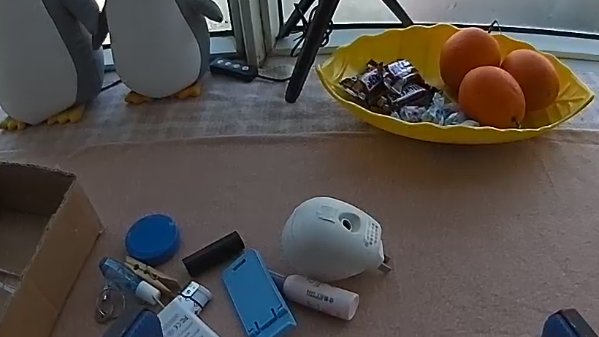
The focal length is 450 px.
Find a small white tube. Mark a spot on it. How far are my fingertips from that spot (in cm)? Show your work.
Where the fingertips would meet: at (353, 304), depth ≈ 12.9 cm
Small white tube: at (322, 296), depth ≈ 31.5 cm
Ahead = object depth − fingertip depth = 31.5 − 12.9 = 18.6 cm
Right of the fingertips ≈ -2.1 cm
Down from the fingertips ≈ 4.6 cm
Straight-line distance = √(ahead² + right² + down²) = √(18.6² + (-2.1)² + 4.6²) = 19.3 cm
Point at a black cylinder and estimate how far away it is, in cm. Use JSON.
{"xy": [212, 252], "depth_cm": 35.0}
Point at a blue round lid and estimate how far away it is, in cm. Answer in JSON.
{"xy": [153, 237], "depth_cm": 36.0}
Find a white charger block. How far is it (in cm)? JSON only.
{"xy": [191, 333], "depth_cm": 28.2}
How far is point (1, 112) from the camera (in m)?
0.542
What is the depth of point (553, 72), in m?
0.457
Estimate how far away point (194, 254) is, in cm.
34.7
